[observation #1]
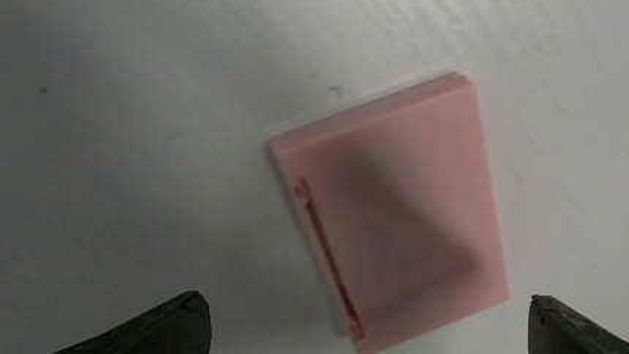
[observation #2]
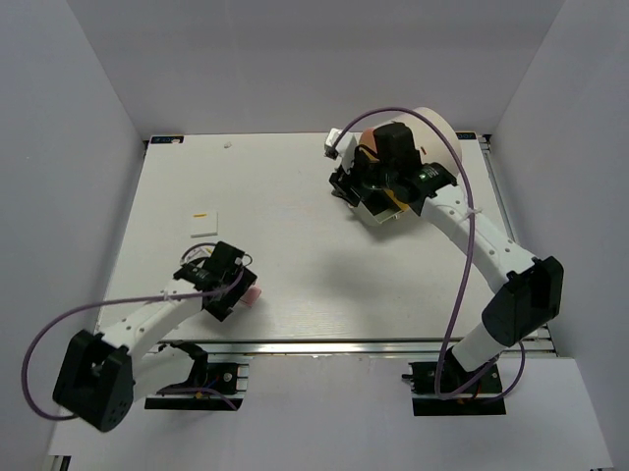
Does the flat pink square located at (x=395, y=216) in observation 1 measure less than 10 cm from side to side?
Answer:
yes
